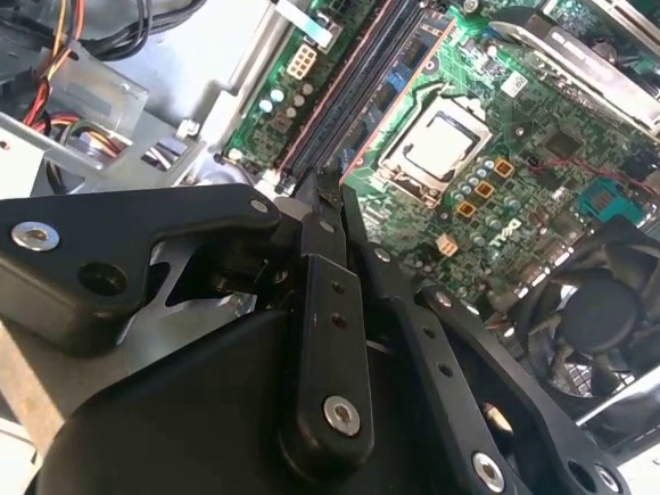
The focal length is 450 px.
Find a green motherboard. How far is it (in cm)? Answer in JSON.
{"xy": [547, 176], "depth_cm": 30.7}
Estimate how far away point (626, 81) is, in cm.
21.2
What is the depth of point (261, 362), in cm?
7.4
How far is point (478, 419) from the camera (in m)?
0.073
